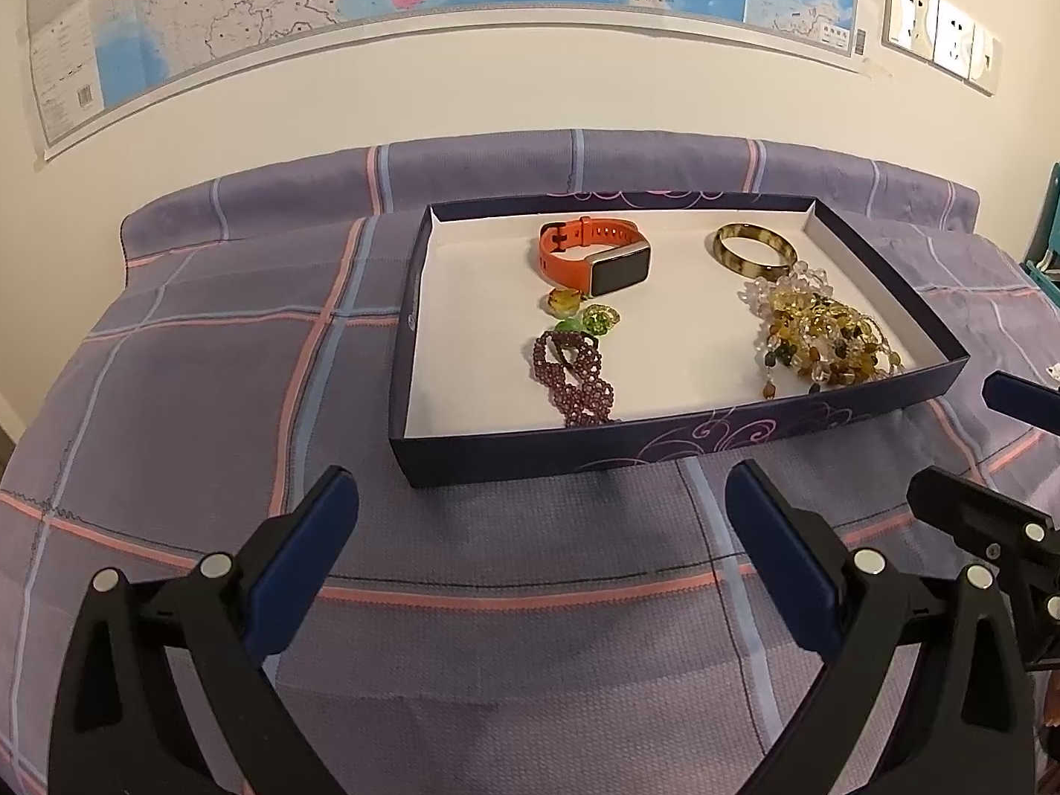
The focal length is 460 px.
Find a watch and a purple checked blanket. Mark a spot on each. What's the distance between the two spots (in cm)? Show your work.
Watch: at (605, 272), depth ≈ 24.3 cm
Purple checked blanket: at (572, 648), depth ≈ 12.1 cm
Gap across the image ≈ 13.7 cm
Depth gap = 24.3 - 12.1 = 12.2 cm
Total distance = √(gap across the image² + depth gap²) = √(13.7² + 12.2²) = 18.3 cm
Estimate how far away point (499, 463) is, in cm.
16.0
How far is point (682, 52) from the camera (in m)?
0.322
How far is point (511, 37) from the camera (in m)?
0.308
